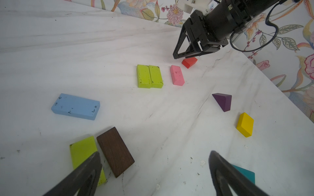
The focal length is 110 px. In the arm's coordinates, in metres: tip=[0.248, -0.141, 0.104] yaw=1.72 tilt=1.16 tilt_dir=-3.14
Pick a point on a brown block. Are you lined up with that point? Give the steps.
Brown block: pixel (115, 151)
Where the gripper would land if lowered straight down: (134, 171)
Gap right in the image ≈ -0.033 m
Gap up in the image ≈ 0.021 m
Image right, in the arm's axes = (cos(yaw), sin(yaw)) = (cos(1.72), sin(1.72)) = (-0.149, 0.989)
Image up, in the arm's axes = (-sin(yaw), cos(yaw)) = (-0.989, -0.149)
Move = gap right * image right + gap up * image up = -0.033 * (-0.149, 0.989) + 0.021 * (-0.989, -0.149) = (-0.016, -0.036) m
Target = tip + move = (0.248, -0.141) + (-0.016, -0.036) = (0.232, -0.177) m
Distance to move = sqrt((-0.016)^2 + (-0.036)^2) = 0.039 m
Lined up (within 0.02 m)? 0.039 >= 0.02, so no
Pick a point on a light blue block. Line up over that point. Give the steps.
Light blue block: pixel (75, 107)
Where the gripper would land if lowered straight down: (134, 171)
Gap right in the image ≈ -0.106 m
Gap up in the image ≈ 0.079 m
Image right, in the arm's axes = (cos(yaw), sin(yaw)) = (cos(1.72), sin(1.72)) = (-0.149, 0.989)
Image up, in the arm's axes = (-sin(yaw), cos(yaw)) = (-0.989, -0.149)
Move = gap right * image right + gap up * image up = -0.106 * (-0.149, 0.989) + 0.079 * (-0.989, -0.149) = (-0.062, -0.117) m
Target = tip + move = (0.248, -0.141) + (-0.062, -0.117) = (0.186, -0.258) m
Distance to move = sqrt((-0.062)^2 + (-0.117)^2) = 0.132 m
Lined up to begin with (within 0.02 m)? 0.132 >= 0.02, so no
